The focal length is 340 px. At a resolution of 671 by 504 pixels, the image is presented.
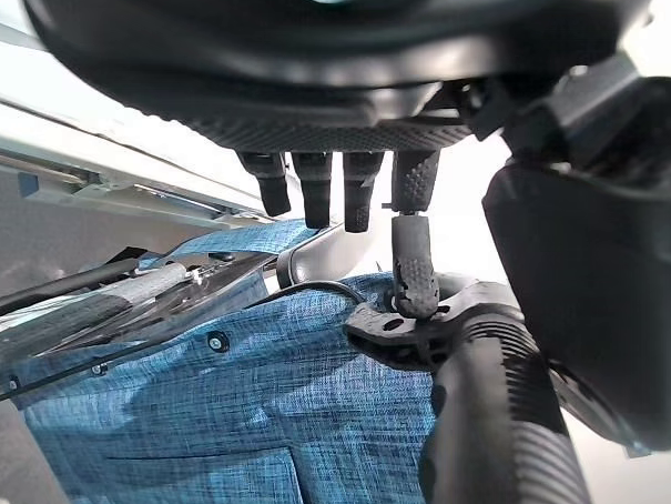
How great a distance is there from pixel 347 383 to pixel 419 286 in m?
0.11

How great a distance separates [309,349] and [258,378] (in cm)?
4.5

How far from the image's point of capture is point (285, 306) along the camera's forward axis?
0.21 metres

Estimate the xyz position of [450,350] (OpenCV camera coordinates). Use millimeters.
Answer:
(31, 26, 88)

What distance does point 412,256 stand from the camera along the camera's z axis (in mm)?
110

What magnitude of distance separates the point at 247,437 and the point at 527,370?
216 mm

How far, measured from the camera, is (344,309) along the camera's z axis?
0.610 feet

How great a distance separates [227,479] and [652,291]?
0.906 feet

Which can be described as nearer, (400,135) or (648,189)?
(648,189)

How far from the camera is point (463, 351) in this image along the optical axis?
0.248 ft

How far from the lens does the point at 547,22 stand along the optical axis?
0.04m

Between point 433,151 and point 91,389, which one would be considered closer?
point 433,151

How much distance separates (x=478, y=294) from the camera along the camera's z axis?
10.8 cm

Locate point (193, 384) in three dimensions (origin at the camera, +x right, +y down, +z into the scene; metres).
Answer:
(-0.105, 0.099, 0.249)

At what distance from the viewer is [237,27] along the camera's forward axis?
4.4 centimetres

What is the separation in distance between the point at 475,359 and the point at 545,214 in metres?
0.03

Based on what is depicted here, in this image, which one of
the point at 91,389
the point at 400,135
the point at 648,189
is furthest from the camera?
the point at 91,389

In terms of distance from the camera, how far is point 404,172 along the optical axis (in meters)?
0.10

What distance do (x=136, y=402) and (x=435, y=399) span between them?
0.953 feet

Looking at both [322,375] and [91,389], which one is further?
[91,389]

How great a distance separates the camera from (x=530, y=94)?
4.9 cm

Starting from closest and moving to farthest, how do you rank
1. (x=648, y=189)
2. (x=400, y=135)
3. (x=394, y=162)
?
1. (x=648, y=189)
2. (x=400, y=135)
3. (x=394, y=162)

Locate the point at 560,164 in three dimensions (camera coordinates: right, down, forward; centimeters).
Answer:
(3.2, -1.2, 4.8)
